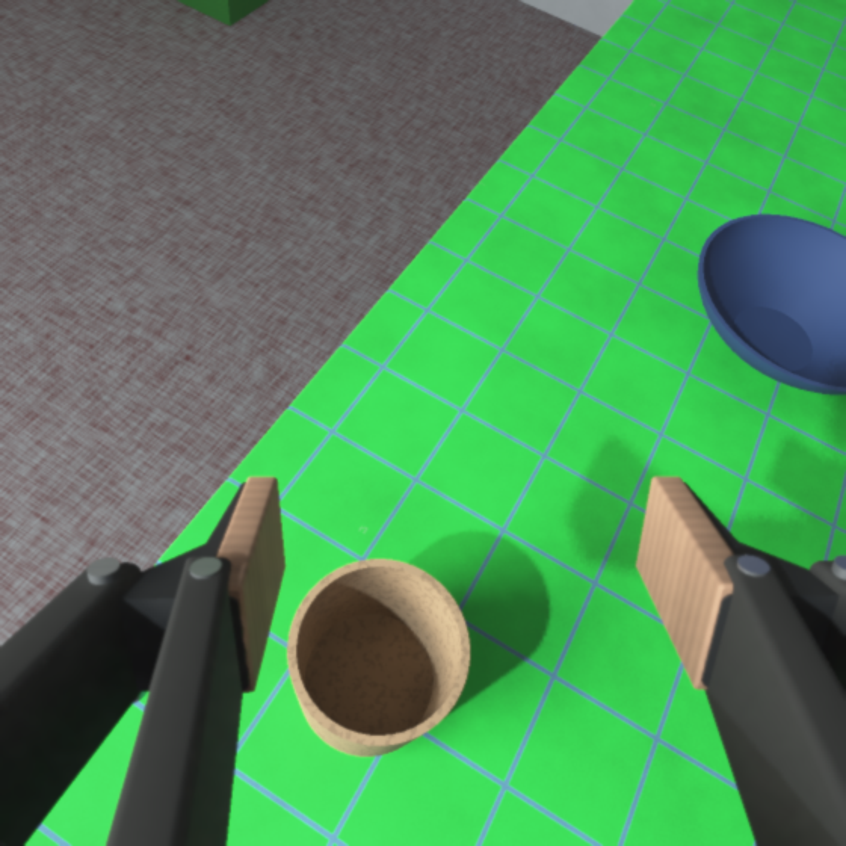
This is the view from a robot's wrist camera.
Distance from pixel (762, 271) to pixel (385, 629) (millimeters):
298 millimeters
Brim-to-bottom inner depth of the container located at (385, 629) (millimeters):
49 millimeters
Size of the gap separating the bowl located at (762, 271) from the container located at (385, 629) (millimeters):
200 millimeters
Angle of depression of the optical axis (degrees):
58°
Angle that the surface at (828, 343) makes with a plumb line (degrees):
55°
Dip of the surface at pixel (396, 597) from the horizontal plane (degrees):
87°
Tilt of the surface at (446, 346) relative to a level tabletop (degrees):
0°
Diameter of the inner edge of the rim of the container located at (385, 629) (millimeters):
54 millimeters
